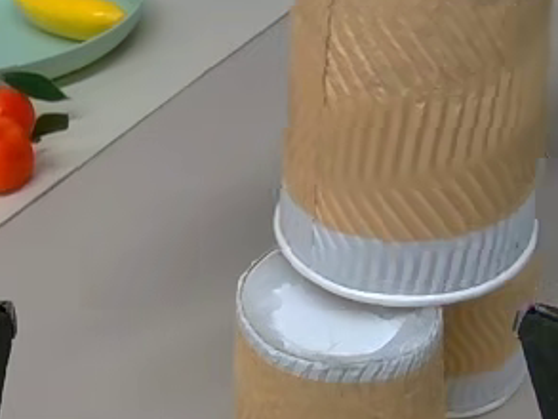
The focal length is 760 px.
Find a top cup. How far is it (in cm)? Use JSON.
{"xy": [421, 12], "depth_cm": 14.6}
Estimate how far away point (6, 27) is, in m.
0.58
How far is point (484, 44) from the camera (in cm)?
14.9
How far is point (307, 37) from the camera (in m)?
0.16
